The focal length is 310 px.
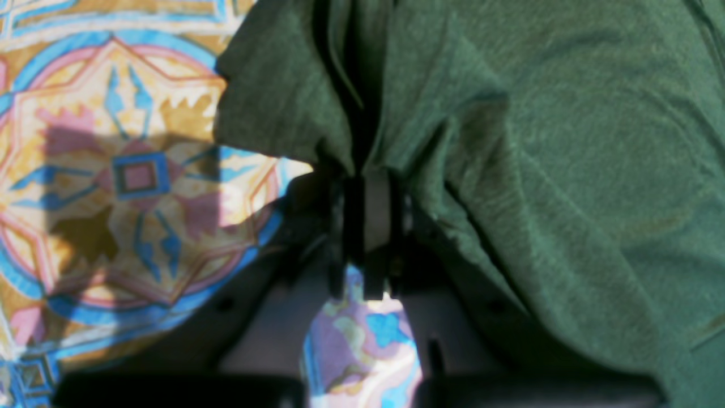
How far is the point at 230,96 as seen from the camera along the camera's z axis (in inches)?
3.95

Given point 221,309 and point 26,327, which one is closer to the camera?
point 221,309

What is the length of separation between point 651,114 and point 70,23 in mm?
283

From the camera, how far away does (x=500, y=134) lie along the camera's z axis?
136 millimetres

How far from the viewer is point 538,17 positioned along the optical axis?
16.0 centimetres

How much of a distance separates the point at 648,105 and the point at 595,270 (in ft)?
0.373

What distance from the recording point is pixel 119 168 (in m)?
0.092

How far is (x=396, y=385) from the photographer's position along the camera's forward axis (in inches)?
5.06

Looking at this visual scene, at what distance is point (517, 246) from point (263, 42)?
13.1cm

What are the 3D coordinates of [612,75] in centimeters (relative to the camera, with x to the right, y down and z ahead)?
(14.2, -7.7, 17.8)

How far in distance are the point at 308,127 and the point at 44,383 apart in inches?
4.26

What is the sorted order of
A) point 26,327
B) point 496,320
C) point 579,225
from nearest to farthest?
point 496,320 < point 26,327 < point 579,225

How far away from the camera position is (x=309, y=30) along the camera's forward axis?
0.106 m

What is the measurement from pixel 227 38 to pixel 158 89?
0.028 metres

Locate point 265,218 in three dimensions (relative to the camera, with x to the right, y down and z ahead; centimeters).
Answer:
(-3.6, 0.4, 10.8)

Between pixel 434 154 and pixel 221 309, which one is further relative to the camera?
pixel 434 154

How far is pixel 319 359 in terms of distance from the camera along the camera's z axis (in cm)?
11.6

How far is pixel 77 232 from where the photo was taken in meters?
0.089

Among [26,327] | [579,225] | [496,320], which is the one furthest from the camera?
[579,225]

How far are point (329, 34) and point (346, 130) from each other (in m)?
0.033

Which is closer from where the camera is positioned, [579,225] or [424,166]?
[424,166]

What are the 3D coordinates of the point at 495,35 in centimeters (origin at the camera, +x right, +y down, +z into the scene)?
(6.3, -8.5, 15.1)

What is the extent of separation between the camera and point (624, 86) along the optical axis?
181mm
